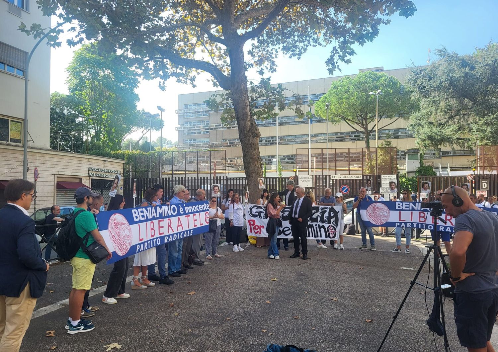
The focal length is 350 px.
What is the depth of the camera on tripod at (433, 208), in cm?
405.1
